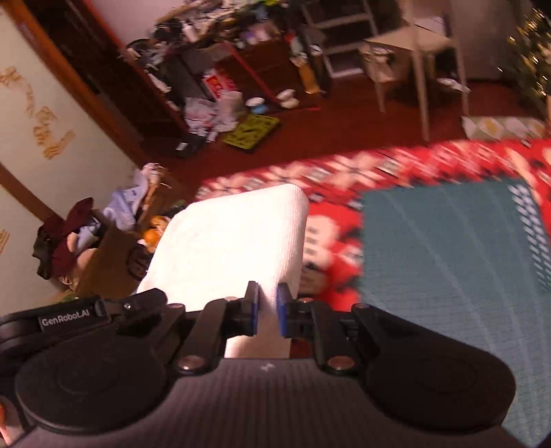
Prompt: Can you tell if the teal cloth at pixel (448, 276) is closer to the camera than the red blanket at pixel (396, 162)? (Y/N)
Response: Y

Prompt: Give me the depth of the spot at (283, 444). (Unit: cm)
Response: 3.3

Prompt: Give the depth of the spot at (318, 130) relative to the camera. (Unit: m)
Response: 1.405

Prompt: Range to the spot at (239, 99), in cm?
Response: 181.7

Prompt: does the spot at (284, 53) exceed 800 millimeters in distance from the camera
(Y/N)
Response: Y

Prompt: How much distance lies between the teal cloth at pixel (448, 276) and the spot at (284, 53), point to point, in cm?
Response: 173.1

